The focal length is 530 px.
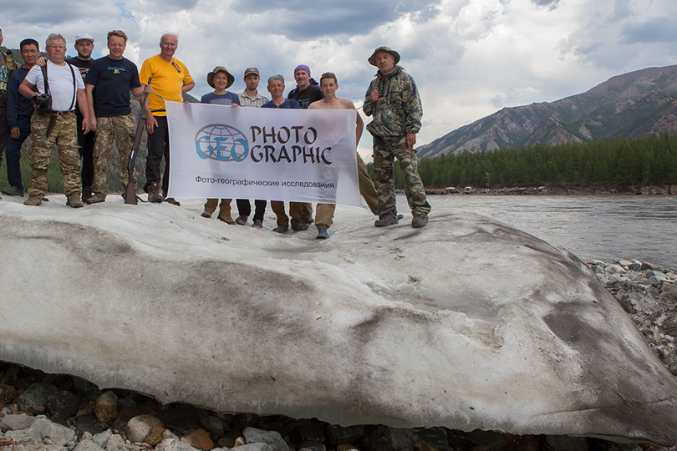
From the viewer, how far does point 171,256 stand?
440cm

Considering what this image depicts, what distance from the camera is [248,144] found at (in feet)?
24.9

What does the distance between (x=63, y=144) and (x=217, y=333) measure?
11.5 ft

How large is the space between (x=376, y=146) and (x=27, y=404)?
5178 millimetres

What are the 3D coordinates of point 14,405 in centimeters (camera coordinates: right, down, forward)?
(-266, 148, 415)

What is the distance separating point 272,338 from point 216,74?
199 inches

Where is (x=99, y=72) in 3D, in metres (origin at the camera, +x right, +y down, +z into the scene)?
(-3.08, -1.98, 6.47)

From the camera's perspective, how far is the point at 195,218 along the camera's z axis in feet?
22.1

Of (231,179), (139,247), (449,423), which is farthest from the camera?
(231,179)

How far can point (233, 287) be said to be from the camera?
4.16m

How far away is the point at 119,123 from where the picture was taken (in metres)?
6.64

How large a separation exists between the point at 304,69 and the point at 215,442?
595cm

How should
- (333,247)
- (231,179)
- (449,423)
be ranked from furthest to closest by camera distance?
1. (231,179)
2. (333,247)
3. (449,423)

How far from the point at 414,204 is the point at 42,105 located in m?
4.70

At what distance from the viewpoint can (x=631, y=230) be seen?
24.0 meters

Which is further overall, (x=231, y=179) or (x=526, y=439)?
(x=231, y=179)

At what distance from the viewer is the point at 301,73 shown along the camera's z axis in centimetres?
829

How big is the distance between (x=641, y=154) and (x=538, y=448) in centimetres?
7849

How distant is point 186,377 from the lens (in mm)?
3862

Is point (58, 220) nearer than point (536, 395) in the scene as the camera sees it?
No

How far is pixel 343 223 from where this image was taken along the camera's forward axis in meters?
8.14

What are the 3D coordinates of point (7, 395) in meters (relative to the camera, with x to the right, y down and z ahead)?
(-2.78, 1.43, 4.23)

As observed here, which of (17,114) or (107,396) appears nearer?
(107,396)
